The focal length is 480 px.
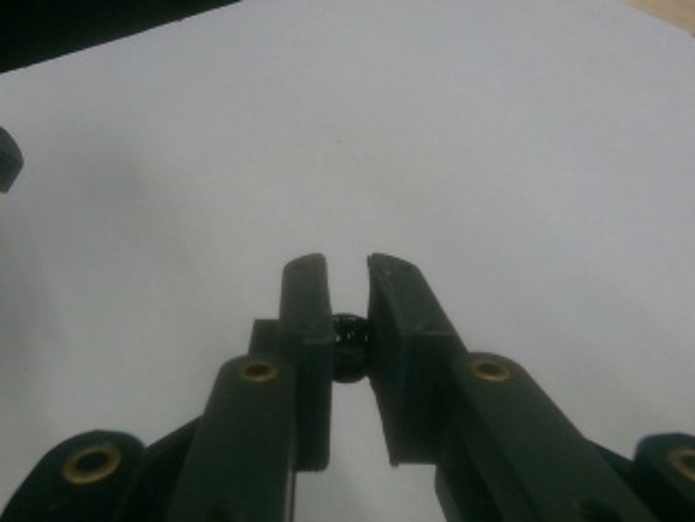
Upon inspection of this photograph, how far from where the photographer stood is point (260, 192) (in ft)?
0.706

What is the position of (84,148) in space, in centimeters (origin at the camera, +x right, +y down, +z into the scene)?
(-13.3, -5.7, 23.0)

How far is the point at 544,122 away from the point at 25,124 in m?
0.271

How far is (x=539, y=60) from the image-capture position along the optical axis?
0.282 meters

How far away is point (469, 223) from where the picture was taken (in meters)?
0.207

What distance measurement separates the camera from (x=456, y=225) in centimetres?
20.6

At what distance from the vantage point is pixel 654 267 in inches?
7.71

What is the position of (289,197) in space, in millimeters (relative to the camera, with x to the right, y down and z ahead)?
(-27, -29, 214)

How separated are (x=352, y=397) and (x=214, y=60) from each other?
220 millimetres

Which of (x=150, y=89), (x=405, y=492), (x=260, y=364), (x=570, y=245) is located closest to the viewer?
(x=260, y=364)

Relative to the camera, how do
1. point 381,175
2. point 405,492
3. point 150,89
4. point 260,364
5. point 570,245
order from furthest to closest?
point 150,89 > point 381,175 > point 570,245 > point 405,492 > point 260,364

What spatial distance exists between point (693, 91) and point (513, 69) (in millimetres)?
90

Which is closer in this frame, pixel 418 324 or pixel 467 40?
pixel 418 324

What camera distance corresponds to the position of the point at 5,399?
0.498 feet

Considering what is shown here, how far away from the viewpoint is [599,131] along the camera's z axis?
0.805 feet

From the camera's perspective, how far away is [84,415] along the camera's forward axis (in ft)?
0.493

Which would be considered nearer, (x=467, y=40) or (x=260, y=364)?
(x=260, y=364)

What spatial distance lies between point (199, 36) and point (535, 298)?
252 mm

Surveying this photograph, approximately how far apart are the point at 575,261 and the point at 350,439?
11.4cm

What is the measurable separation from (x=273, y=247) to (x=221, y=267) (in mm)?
23

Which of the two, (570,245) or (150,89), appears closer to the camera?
(570,245)

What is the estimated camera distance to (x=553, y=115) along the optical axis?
252 mm

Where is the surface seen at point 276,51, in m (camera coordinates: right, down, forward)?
(-0.044, -0.126, 0.286)
